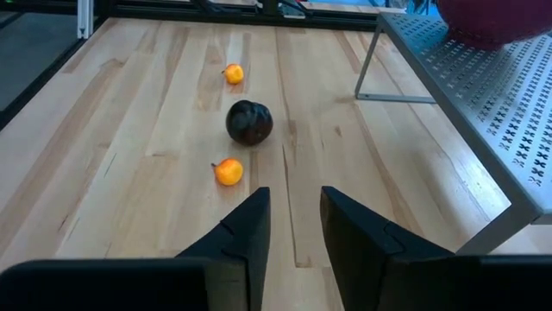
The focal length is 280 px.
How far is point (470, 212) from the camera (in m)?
0.330
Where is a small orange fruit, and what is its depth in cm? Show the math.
Pixel: (228, 169)
Edge pixels: (215, 177), (242, 167)
Apparent span = sqrt((242 - 215)**2 + (177 - 167)**2) = 29 px
Actual span ~ 3.2 cm
Distance from the camera = focal length * actual span / apparent span = 280 * 3.2 / 29 = 30.9 cm
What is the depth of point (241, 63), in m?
0.535
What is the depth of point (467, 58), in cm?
31.0
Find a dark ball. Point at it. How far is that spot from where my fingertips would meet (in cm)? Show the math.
Where the fingertips would meet: at (300, 203), depth ~ 10.9 cm
Dark ball: at (250, 123), depth ~ 34.1 cm
Ahead = object depth - fingertip depth = 34.1 - 10.9 = 23.2 cm
Right of the fingertips ~ -3.9 cm
Down from the fingertips ~ -5.7 cm
Distance = sqrt(ahead**2 + right**2 + down**2) = sqrt(23.2**2 + (-3.9)**2 + (-5.7)**2) = 24.2 cm
